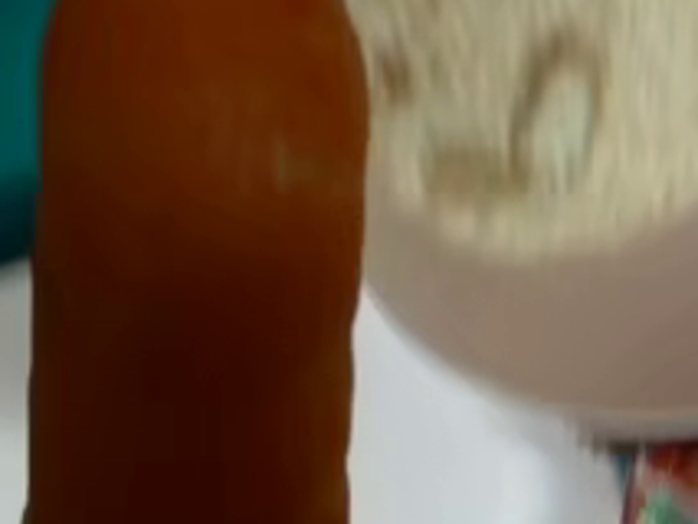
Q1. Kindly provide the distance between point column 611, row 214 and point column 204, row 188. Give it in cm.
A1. About 14.6 centimeters, straight-line.

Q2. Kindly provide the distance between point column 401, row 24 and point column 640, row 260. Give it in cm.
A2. About 6.3 centimeters, straight-line.

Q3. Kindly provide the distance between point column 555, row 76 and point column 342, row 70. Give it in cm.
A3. About 11.6 centimeters, straight-line.

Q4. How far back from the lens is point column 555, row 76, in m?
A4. Approximately 0.177 meters.

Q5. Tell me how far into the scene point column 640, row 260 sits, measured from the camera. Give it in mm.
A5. About 196 millimeters.

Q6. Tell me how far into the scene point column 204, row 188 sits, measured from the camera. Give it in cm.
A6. Approximately 6.2 centimeters.

